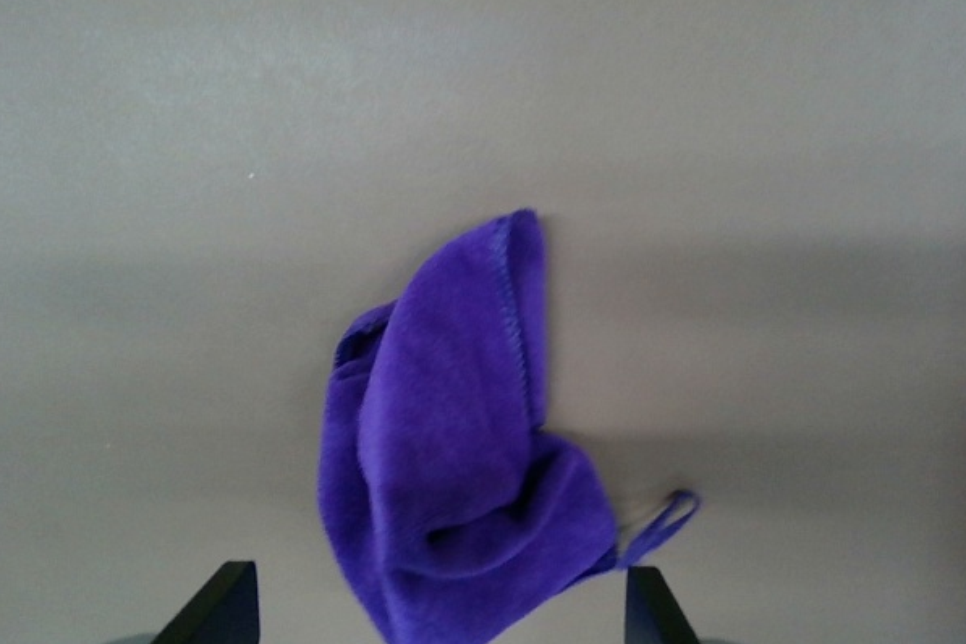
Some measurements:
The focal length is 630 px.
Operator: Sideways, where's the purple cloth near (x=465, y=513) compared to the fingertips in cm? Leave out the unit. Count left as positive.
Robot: -0.3
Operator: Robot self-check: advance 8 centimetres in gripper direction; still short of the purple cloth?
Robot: Nope.
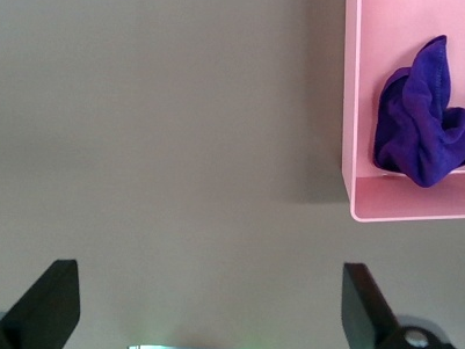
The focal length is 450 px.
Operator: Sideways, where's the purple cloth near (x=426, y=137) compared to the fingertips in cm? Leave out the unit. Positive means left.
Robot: -22.1
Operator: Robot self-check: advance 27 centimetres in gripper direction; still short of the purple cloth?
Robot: Yep.
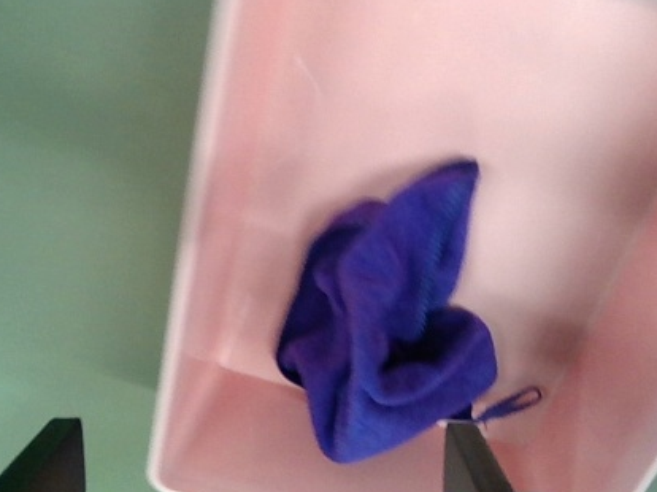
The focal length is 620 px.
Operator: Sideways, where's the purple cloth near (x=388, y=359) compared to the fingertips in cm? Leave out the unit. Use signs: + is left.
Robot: -5.3
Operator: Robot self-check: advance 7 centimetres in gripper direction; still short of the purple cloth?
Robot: Yep.
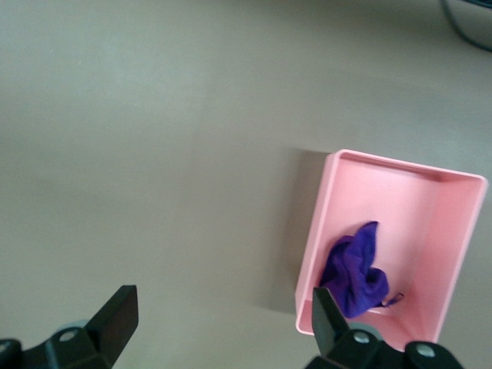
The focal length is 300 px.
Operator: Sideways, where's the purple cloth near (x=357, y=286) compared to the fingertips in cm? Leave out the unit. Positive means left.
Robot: -20.2
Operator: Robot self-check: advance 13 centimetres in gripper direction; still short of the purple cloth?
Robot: Yep.
